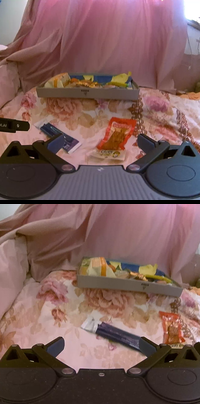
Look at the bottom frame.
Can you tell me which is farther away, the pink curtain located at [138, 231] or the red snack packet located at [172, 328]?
the pink curtain
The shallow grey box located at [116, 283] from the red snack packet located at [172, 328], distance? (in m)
0.217m
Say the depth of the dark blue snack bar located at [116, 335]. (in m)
0.257m
